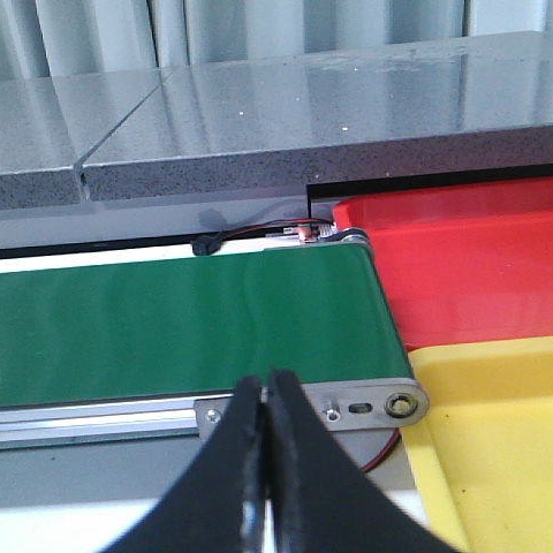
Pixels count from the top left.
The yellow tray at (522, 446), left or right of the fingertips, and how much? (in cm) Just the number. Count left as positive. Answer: -14.2
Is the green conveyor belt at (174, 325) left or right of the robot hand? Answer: left
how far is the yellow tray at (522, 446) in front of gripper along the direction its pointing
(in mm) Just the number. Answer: 167
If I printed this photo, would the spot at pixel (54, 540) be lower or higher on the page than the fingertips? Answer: Lower.
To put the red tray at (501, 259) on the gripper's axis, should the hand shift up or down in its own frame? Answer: down
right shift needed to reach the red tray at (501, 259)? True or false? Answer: True.
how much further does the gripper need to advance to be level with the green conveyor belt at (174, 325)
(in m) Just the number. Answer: 0.210
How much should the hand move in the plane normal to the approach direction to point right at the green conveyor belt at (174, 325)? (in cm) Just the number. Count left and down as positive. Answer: (5.7, 8.5)
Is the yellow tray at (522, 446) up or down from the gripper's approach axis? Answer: down
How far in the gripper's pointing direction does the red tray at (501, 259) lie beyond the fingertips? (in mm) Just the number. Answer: 379
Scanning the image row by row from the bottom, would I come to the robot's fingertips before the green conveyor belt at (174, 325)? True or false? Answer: True.
